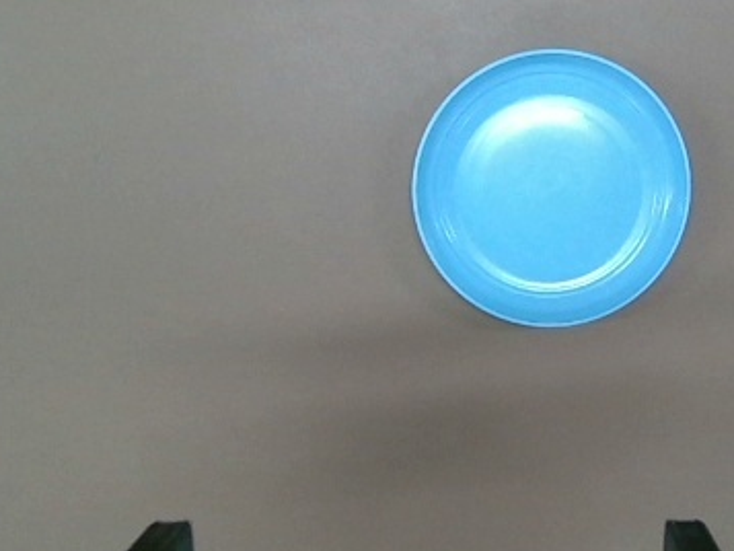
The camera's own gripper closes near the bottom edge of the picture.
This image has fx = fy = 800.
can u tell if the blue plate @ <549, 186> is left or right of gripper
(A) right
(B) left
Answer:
(A)
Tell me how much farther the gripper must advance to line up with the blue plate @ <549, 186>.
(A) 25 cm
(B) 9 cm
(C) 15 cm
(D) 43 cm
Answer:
(D)
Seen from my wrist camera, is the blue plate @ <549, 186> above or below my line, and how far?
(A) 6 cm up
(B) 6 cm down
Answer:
(A)
